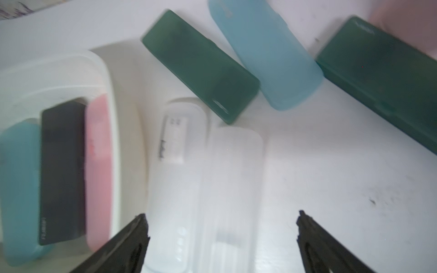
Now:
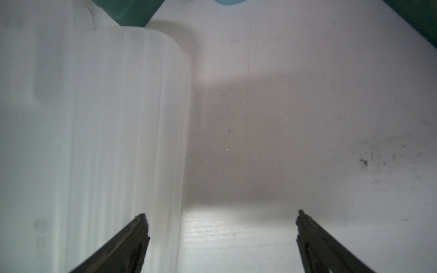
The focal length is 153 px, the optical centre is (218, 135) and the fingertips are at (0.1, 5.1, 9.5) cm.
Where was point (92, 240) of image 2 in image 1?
[208, 246]
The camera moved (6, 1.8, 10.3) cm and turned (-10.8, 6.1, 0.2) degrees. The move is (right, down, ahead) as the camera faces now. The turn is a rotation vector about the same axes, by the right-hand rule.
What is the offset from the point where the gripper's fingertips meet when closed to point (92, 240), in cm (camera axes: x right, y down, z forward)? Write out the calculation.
Match in image 1: (208, 246)
Lens distortion: small
With the camera's turn undone = (208, 246) rotated by (10.8, -6.1, -0.2) degrees = (194, 208)
Disparity in x = 194 - 92 = 102 px
Pixels from centre = 194 - 218 = -24 px
Depth = (focal length × move right - pixels from centre × move ahead) / disparity = (153 × 6 - (-24) × 10.3) / 102 = (918 - (-247.2)) / 102 = 1165.2 / 102 = 11.4 cm
Right of the camera ≈ -9.4 cm
Down from the camera ≈ 7.3 cm
Offset = (right, down, depth) - fingertips = (-9.4, 7.3, 11.4) - (0.1, 5.1, 9.5) = (-9.5, 2.2, 1.9) cm
Is that point where the fingertips would close? no
